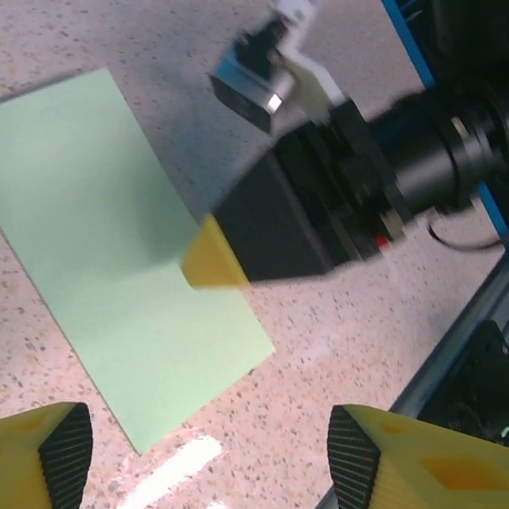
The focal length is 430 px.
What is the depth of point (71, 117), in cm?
25.6
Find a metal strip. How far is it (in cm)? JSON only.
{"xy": [443, 353], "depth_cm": 41.7}
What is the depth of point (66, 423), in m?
0.081
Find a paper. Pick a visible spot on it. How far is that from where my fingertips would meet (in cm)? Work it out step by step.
Where the fingertips would meet: at (209, 425), depth ≈ 9.3 cm
Paper: at (98, 233), depth ≈ 24.5 cm
Forward = object depth - fingertip depth = 24.5 - 9.3 = 15.2 cm
Right of the fingertips ≈ -6.1 cm
Down from the fingertips ≈ -5.2 cm
Distance = sqrt(forward^2 + right^2 + down^2) = sqrt(15.2^2 + (-6.1)^2 + (-5.2)^2) = 17.2 cm
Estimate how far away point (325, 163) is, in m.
0.180
